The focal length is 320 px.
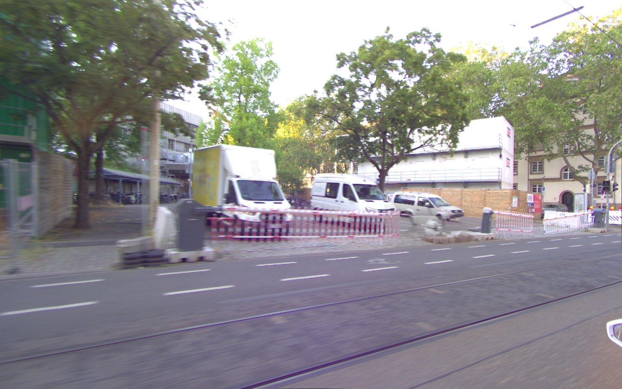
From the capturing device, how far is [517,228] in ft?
53.0

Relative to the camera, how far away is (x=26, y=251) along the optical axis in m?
7.28

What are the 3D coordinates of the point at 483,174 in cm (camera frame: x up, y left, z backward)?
(193, -1513, -2841)

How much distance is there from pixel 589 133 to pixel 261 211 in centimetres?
4358

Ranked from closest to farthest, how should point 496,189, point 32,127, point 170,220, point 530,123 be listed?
point 170,220, point 32,127, point 496,189, point 530,123

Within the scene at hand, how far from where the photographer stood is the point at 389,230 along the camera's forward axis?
1352 cm

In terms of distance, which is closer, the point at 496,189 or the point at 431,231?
the point at 431,231

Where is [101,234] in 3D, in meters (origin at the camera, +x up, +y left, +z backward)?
(-1.08, 6.35, -9.54)

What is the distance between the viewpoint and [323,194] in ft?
55.3

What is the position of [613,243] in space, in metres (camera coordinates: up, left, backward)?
(-1.50, -9.95, -10.59)

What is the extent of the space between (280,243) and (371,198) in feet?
20.3

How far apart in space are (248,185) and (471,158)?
2491 cm

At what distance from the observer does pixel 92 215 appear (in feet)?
46.5

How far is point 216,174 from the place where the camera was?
485 inches

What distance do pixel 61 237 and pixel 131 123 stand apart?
14.4 meters

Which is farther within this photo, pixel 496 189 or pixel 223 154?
pixel 496 189

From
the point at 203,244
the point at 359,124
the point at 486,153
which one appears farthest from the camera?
the point at 486,153

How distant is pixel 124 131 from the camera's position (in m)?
18.2

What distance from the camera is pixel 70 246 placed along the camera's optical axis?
8.09m

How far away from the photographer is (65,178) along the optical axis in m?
13.3

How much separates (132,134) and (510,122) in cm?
3360

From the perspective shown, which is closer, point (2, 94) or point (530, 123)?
point (2, 94)

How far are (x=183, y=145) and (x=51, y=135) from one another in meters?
37.8
